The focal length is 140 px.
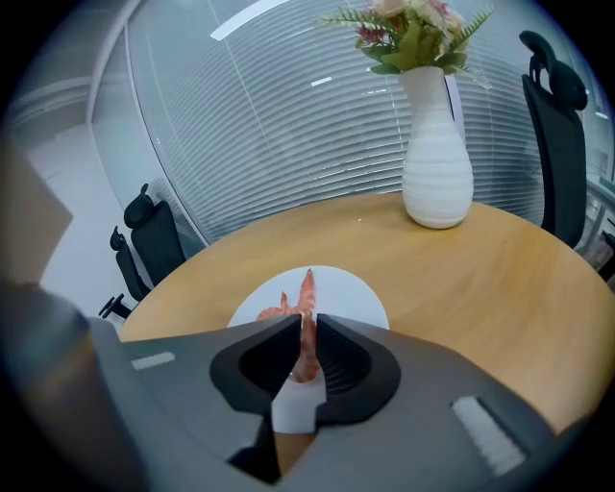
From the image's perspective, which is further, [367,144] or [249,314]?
[367,144]

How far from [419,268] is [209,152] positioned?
2.165 ft

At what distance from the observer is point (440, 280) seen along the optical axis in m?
0.109

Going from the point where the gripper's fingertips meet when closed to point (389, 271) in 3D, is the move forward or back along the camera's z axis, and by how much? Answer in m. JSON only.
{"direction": "forward", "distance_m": 0.035}

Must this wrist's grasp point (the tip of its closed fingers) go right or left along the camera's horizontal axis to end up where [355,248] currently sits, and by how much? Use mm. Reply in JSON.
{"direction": "right", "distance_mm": 69}

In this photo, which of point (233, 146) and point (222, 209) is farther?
point (222, 209)

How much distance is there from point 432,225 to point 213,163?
646 millimetres

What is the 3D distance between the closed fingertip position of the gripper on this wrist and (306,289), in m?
0.041

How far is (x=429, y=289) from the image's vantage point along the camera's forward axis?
0.353 ft

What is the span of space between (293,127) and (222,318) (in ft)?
1.504

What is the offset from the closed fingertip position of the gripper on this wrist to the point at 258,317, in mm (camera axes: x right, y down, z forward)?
(-47, 25, 31)

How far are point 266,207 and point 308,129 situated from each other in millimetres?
292

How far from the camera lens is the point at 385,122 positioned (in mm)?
279

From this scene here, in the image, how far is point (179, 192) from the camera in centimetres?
53.5

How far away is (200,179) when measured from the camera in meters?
0.486

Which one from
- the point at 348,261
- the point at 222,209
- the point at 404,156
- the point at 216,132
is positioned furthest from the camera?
the point at 222,209

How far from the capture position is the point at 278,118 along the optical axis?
326 mm

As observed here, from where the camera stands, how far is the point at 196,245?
0.714m

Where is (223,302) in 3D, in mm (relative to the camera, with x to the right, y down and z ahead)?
(-126, 87, 187)

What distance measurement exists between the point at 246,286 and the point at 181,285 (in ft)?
0.758

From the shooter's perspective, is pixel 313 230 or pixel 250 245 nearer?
pixel 313 230

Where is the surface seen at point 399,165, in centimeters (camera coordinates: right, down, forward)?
(24.7, -21.4, 33.3)

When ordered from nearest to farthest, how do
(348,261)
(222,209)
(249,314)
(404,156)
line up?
(249,314) < (348,261) < (404,156) < (222,209)

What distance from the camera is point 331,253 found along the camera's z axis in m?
0.199

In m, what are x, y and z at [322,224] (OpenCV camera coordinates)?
(0.026, -0.038, 0.283)

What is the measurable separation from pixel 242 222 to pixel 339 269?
1.763 ft

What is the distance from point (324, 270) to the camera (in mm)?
159
